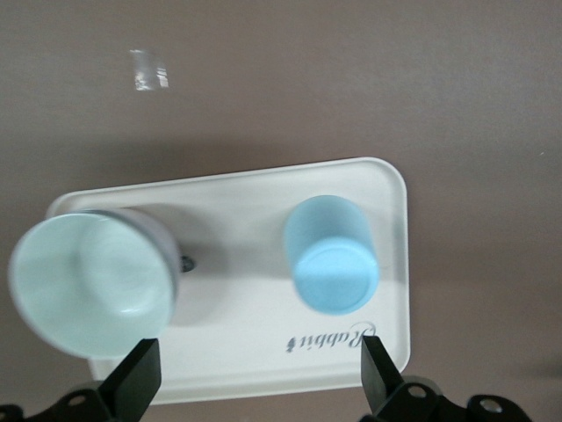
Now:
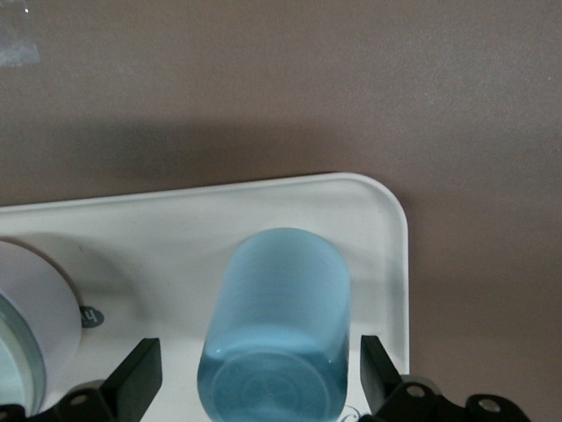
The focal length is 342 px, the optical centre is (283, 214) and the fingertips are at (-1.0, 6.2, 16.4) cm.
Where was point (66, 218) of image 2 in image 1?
[175, 192]
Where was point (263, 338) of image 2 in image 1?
[332, 243]
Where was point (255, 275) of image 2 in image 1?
[315, 218]
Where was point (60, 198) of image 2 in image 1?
[171, 178]
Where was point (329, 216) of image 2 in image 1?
[354, 186]
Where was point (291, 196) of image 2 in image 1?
[328, 173]
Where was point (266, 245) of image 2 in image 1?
[316, 204]
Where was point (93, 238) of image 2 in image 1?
[193, 206]
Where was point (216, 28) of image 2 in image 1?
[284, 66]
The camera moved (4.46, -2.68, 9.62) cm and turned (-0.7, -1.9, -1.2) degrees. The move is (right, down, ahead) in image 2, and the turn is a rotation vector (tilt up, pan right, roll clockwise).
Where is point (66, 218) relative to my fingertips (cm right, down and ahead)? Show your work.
Match in image 1: (175, 192)
Lens distortion: small
Corrected for the turn = (175, 192) rotated by (0.7, 1.9, 1.2) degrees = (188, 186)
Shift in x = 188 - 66 = 122 px
Pixels from centre = 188 - 283 = -95 px
Depth = (focal length * move right - pixels from centre * move ahead) / shift = (342 * 4.46 - (-95) * 9.62) / 122 = (1525.32 - (-913.9)) / 122 = 2439.22 / 122 = 20.0 cm
Right of the camera ≈ -12.9 cm
Down from the camera ≈ 0.2 cm
Offset = (right, down, depth) - fingertips = (-12.9, 0.2, 20.0) - (-1.0, 6.2, 16.4) = (-11.9, -6.0, 3.6) cm
Between the fingers? no
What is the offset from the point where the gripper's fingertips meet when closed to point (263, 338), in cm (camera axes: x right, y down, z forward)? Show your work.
Match in image 1: (332, 243)
Lens distortion: small
Corrected for the turn = (332, 243) rotated by (0.7, 1.9, 1.2) degrees = (343, 240)
Shift in y = 240 - 338 = -98 px
Pixels from centre = 240 - 214 = 26 px
Depth = (focal length * move down - pixels from centre * move ahead) / shift = (342 * (-2.68) - 26 * 9.62) / (-98) = (-916.56 - 250.12) / (-98) = -1166.68 / (-98) = 11.9 cm
Right of the camera = (x - centre x) * depth / focal length = (263 - 283) * 11.9 / 342 = -0.7 cm
Down from the camera = (y - centre y) * depth / focal length = (338 - 214) * 11.9 / 342 = 4.3 cm
Offset = (right, down, depth) - fingertips = (-0.7, 4.3, 11.9) - (-1.0, 6.2, 16.4) = (0.3, -1.9, -4.5) cm
Between the fingers? no
